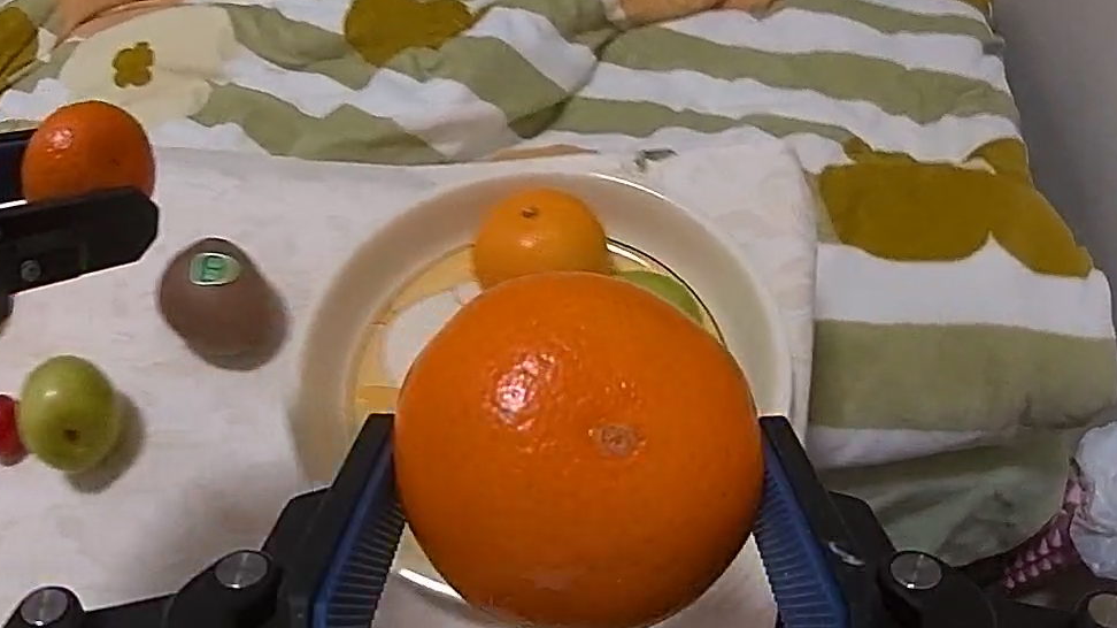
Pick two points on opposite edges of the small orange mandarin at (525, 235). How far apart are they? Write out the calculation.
Real span ≈ 5.4 cm
Edges: (472, 243), (602, 226)
Apparent span = √((602 − 472)² + (243 − 226)²) = 131 px
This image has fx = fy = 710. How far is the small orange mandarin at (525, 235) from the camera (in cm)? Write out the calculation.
Distance = focal length × real span ÷ apparent span = 710 × 5.4 ÷ 131 = 29.3 cm
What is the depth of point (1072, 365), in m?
0.40
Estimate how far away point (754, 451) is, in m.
0.10
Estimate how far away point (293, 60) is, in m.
0.75
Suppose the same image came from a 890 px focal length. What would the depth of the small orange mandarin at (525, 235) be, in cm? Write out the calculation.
Distance = focal length × real span ÷ apparent span = 890 × 5.4 ÷ 131 = 36.7 cm
